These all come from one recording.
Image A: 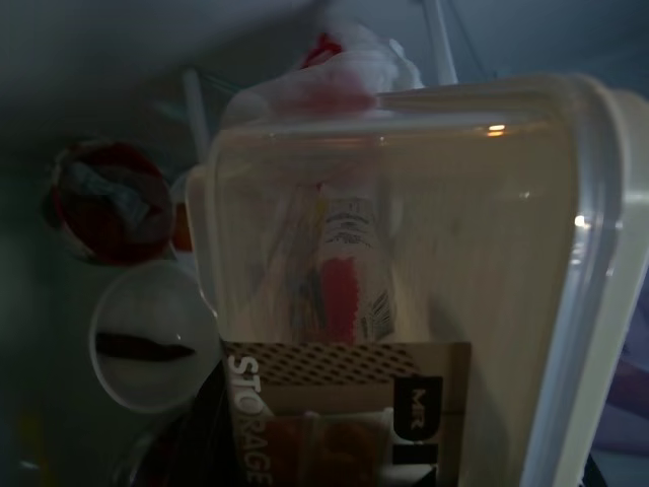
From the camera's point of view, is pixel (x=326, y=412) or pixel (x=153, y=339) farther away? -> pixel (x=153, y=339)
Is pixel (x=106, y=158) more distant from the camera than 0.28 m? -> Yes
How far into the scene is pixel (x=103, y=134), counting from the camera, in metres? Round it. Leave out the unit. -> 0.38
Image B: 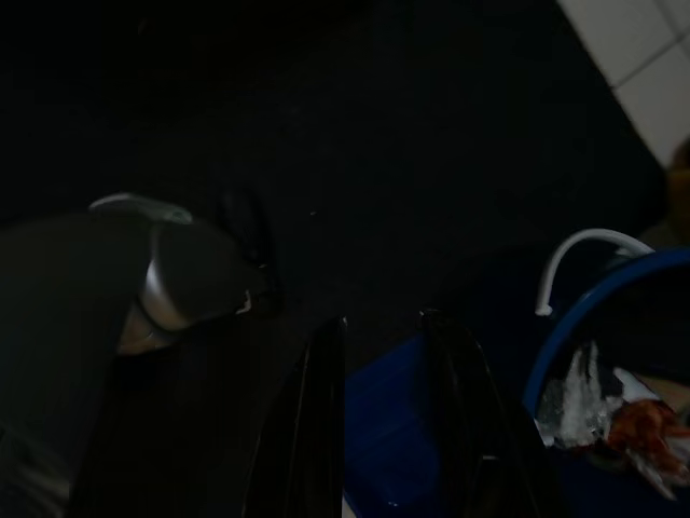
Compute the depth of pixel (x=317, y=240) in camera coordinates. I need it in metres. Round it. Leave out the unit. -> 0.63
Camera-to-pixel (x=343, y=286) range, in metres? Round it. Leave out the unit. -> 0.64
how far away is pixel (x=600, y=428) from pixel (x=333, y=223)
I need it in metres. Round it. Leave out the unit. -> 0.41
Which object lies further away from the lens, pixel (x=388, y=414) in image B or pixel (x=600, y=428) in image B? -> pixel (x=388, y=414) in image B
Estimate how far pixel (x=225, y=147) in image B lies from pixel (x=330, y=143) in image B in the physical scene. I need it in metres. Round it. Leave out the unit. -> 0.15
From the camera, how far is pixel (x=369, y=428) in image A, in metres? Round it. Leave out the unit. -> 0.06
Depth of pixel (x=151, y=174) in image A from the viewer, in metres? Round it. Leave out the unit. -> 0.42
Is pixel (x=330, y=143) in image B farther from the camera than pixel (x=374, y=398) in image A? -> Yes
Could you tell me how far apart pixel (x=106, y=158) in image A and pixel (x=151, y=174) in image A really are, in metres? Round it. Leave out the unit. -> 0.04
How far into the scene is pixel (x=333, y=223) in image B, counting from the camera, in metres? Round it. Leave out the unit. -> 0.63
